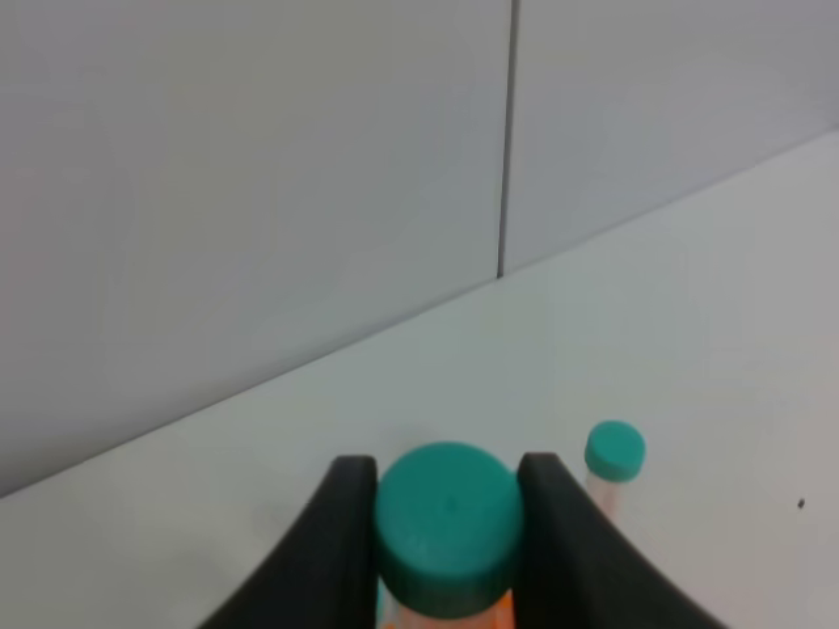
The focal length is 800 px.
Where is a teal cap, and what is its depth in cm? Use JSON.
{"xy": [450, 514], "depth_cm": 10.1}
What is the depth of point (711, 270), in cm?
52.6
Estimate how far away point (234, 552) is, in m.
0.390
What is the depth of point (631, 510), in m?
0.394
